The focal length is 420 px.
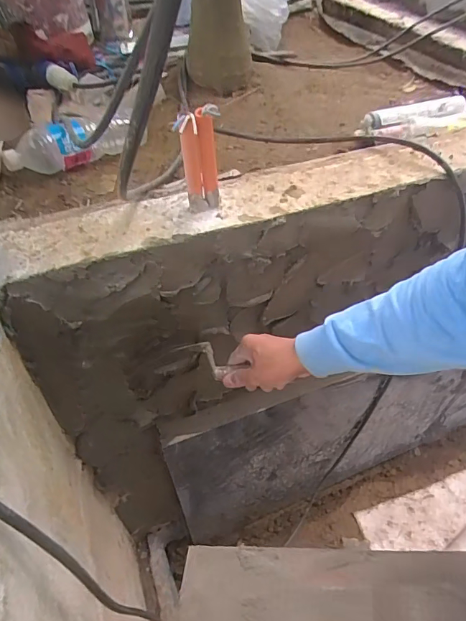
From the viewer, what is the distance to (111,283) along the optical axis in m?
0.55

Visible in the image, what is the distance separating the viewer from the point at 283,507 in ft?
4.08

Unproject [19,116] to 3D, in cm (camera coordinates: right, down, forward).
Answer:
(-49.2, -44.3, 103.1)

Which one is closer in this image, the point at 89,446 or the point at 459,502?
the point at 89,446

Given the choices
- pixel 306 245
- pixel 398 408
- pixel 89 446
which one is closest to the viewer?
pixel 306 245

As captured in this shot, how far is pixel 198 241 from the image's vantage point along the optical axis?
56.8cm

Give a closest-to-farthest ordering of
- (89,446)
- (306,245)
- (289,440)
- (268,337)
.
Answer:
1. (268,337)
2. (306,245)
3. (89,446)
4. (289,440)

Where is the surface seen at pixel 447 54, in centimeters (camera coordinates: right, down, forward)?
(64.1, -75.6, 126.8)

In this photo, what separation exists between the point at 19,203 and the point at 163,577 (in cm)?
90.3

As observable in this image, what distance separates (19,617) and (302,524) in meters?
1.03

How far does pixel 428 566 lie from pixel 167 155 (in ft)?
2.84

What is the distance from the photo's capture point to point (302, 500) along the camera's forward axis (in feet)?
4.11

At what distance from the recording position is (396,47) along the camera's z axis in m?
1.42

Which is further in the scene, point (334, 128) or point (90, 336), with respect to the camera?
point (334, 128)

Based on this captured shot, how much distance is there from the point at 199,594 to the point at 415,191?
0.63 meters

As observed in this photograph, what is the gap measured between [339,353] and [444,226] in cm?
41.5

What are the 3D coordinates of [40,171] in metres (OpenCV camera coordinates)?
(-0.375, -0.269, 0.863)

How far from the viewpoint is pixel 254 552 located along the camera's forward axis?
1.163 feet

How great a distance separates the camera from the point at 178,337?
2.186 ft

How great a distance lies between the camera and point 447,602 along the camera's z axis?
29.0 cm

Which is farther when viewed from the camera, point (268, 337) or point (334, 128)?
point (334, 128)

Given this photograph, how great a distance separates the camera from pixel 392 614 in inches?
11.29

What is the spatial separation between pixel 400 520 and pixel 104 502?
0.86 metres
